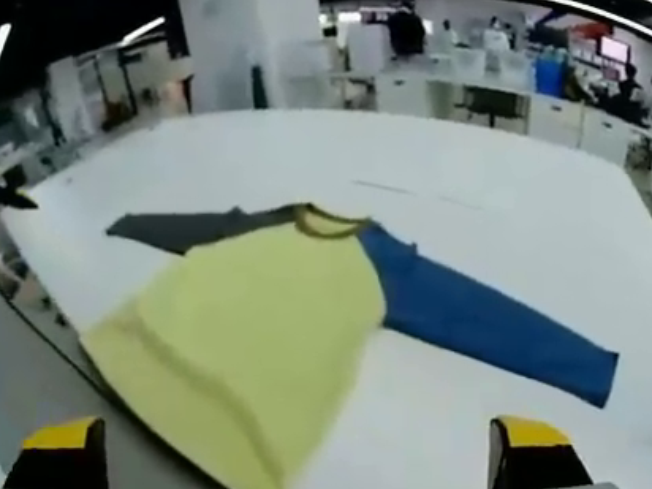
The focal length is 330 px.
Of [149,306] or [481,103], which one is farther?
[481,103]

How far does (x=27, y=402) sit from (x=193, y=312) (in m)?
0.295

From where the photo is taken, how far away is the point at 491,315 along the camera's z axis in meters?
0.371

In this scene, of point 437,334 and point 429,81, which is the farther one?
point 429,81

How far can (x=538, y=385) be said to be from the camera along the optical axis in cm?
28.4

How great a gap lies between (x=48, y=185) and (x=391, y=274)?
1636mm

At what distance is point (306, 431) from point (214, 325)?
19.0cm

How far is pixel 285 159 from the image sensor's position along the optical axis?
0.867 metres

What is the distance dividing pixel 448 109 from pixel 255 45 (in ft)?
6.193

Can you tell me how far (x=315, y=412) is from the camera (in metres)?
0.290

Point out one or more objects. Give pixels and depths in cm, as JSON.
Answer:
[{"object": "white table", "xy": [508, 236], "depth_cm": 50.4}]

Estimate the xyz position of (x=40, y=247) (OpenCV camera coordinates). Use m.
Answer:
(-0.760, -0.013, 0.663)

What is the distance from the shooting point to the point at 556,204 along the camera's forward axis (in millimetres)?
584

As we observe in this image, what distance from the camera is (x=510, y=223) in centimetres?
53.5

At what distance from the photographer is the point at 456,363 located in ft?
1.067

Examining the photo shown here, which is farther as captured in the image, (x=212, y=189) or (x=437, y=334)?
(x=212, y=189)

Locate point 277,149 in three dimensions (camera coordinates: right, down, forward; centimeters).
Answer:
(-13.6, -27.9, 94.8)

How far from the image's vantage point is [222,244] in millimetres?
547
